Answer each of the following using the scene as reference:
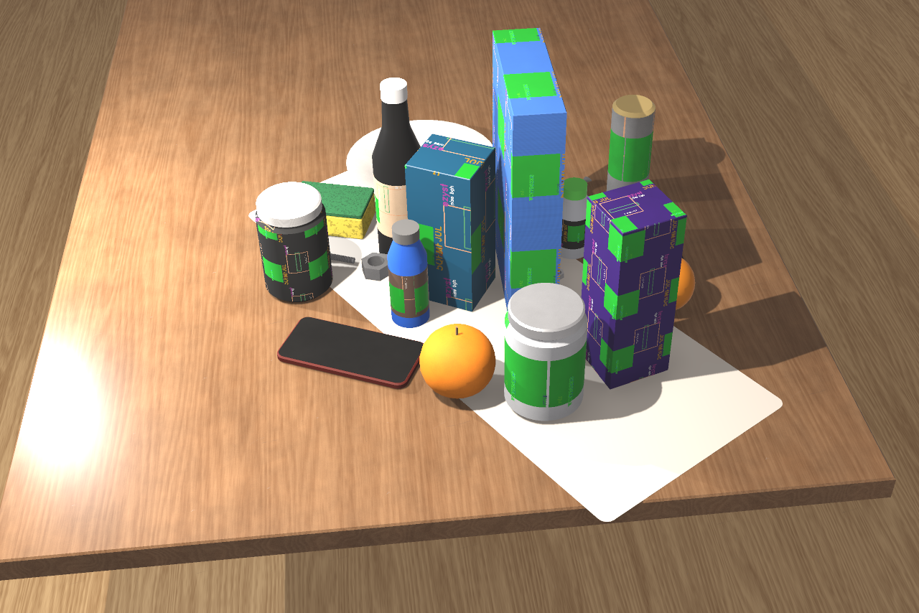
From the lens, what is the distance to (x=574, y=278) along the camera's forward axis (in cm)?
143.9

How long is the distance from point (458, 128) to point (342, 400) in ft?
1.764

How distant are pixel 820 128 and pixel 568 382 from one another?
218.6 centimetres

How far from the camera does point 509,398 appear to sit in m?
1.258

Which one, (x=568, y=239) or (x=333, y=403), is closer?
(x=333, y=403)

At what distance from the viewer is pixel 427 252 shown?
1367 millimetres

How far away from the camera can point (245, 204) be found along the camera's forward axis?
5.162 ft

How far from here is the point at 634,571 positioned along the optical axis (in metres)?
2.065

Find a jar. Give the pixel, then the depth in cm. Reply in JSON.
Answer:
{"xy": [545, 352], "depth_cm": 118.7}

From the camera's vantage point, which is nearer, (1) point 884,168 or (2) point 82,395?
(2) point 82,395

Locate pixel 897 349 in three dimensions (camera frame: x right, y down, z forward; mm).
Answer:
(906, 88, 2491)

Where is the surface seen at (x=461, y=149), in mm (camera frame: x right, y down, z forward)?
(2, -172, 1325)

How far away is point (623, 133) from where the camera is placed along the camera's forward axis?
4.896ft

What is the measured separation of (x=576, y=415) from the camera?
1260 mm

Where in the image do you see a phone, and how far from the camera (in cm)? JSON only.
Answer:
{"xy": [352, 352], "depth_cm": 133.2}

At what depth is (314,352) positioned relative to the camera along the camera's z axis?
1333mm

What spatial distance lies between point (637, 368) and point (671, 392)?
4.4cm

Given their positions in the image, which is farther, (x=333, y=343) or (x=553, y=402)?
(x=333, y=343)

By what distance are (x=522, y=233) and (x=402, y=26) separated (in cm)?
79.1
